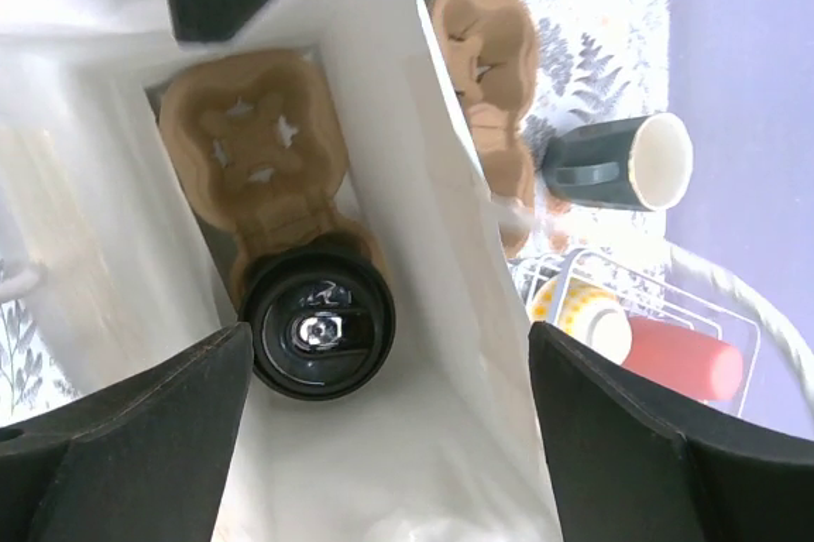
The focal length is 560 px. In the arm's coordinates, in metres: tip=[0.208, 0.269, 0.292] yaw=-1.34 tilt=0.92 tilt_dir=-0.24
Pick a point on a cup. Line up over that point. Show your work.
Cup: at (634, 163)
Going straight down, the gripper lands at: (189, 264)
Gap right in the image ≈ 0.325 m
Gap up in the image ≈ 0.077 m
Image right, in the arm's axes = (cos(yaw), sin(yaw)) = (cos(-1.34), sin(-1.34)) = (0.229, -0.973)
Image up, in the arm's axes = (-sin(yaw), cos(yaw)) = (0.973, 0.229)
Move = gap right * image right + gap up * image up = 0.325 * (0.229, -0.973) + 0.077 * (0.973, 0.229) = (0.149, -0.299) m
Goal = tip + move = (0.208, 0.269) + (0.149, -0.299) = (0.357, -0.030) m
Length of the move = sqrt(0.149^2 + (-0.299)^2) = 0.334 m
Lined up already (within 0.02 m)? 0.334 >= 0.02, so no
